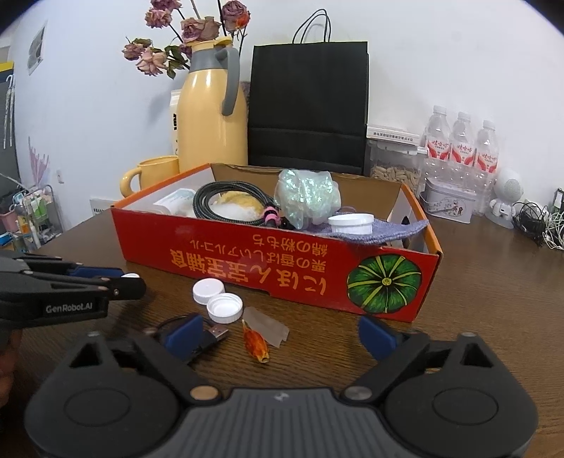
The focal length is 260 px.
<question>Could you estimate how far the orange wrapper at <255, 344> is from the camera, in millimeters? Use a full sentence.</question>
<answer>Measured from the camera, the orange wrapper at <255, 344> is 175 millimeters away.</answer>
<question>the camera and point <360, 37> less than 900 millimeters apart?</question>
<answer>Yes</answer>
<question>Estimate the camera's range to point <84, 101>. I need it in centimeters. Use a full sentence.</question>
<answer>The distance from the camera to point <84, 101> is 78.1 centimeters.</answer>
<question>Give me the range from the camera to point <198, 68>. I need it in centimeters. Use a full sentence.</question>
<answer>In this image, the depth of point <198, 68> is roughly 36.9 centimeters.</answer>
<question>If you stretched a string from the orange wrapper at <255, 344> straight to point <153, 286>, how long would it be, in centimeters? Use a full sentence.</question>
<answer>Going straight from the orange wrapper at <255, 344> to point <153, 286> covers 13.3 centimeters.</answer>
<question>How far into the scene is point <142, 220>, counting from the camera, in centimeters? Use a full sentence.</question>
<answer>From the viewpoint of this photo, point <142, 220> is 23.3 centimeters away.</answer>
